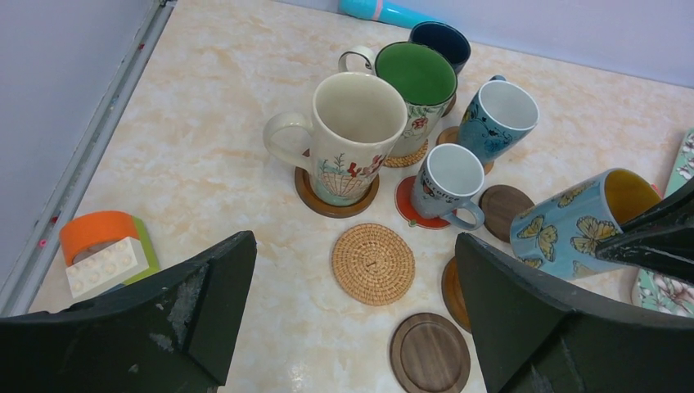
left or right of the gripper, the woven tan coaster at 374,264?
right

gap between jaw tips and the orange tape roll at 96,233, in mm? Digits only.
298

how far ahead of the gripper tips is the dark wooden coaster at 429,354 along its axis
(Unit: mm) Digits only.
34

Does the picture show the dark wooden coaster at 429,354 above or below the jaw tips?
below

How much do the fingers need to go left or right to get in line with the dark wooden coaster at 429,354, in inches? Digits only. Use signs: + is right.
3.2

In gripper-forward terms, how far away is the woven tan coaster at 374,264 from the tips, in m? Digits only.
0.127

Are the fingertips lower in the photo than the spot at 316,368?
no

